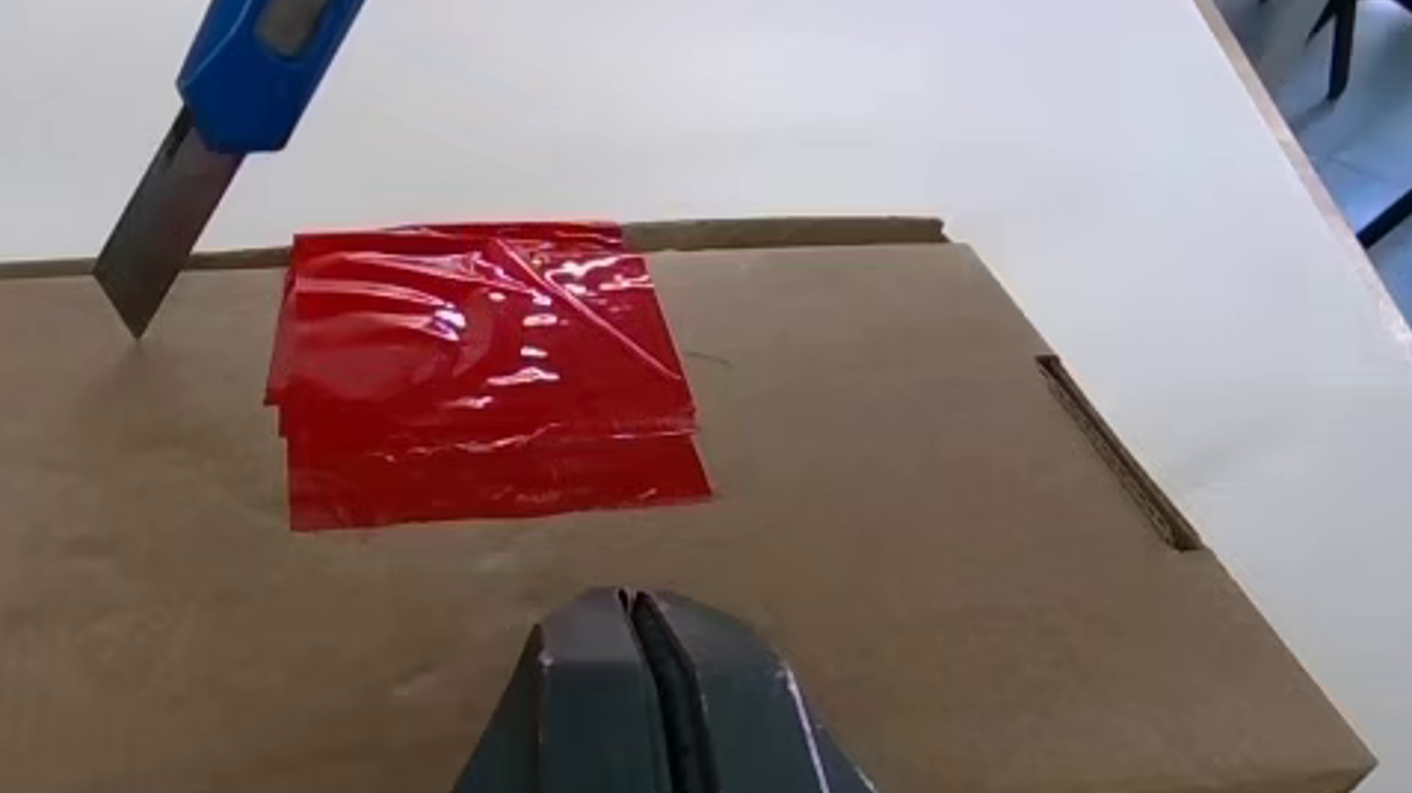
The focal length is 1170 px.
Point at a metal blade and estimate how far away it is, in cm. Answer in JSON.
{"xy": [173, 205], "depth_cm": 14.5}
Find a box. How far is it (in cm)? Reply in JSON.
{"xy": [72, 758], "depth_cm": 9.8}
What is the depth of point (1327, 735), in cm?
10.8
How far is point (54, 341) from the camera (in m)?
0.145
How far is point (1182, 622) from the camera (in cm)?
11.8
